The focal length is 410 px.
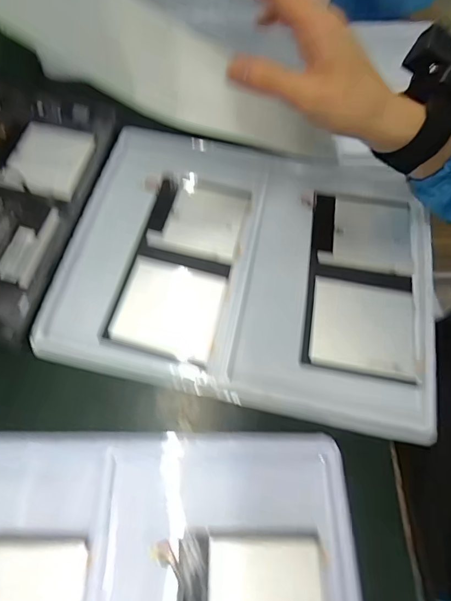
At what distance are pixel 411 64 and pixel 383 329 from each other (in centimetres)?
21.6

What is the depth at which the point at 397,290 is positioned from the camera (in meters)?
0.369

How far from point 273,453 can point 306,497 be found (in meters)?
0.035

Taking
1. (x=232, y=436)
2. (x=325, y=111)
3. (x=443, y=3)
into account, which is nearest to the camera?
(x=325, y=111)

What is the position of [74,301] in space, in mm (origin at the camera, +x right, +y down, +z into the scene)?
(-130, 0, 355)

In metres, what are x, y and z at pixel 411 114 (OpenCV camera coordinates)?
(0.139, -0.140, 0.300)

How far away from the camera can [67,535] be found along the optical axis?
0.287 meters

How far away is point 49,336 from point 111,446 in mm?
105

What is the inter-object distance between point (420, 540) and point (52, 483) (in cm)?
27.1

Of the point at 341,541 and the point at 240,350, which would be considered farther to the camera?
the point at 240,350

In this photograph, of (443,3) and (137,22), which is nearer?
(137,22)

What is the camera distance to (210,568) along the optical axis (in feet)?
0.932

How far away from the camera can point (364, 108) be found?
28.9 centimetres

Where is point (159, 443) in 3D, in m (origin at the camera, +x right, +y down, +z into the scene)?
(-0.046, 0.097, 0.300)

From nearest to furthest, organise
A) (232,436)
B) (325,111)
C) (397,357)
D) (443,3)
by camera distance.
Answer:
1. (325,111)
2. (232,436)
3. (397,357)
4. (443,3)

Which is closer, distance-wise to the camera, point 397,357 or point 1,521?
point 1,521

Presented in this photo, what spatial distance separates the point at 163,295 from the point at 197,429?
111mm

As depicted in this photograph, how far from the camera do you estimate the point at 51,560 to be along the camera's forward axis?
0.282 m

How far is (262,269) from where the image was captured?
14.67 inches

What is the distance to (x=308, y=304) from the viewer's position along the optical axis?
0.364m

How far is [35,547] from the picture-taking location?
0.284m

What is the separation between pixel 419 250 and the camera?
0.384 meters

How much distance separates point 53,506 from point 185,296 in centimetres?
17.6
